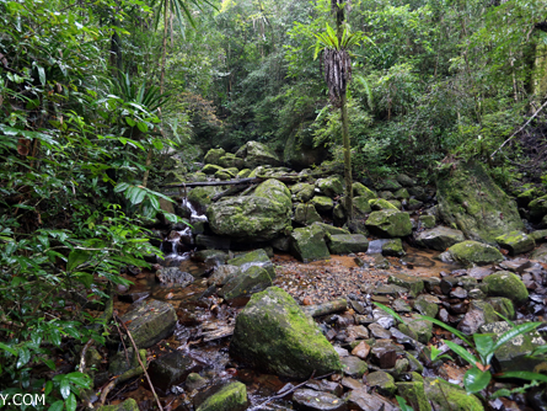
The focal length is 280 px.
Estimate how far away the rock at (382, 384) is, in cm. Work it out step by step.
Edges: (366, 374), (395, 391)
Physical size: about 26.2 cm
Size in the image = sqrt((395 - 366)^2 + (391 - 374)^2) = 34 px
Distance from the camera = focal length * physical size / size in the image = 280 * 26.2 / 34 = 215.8 cm
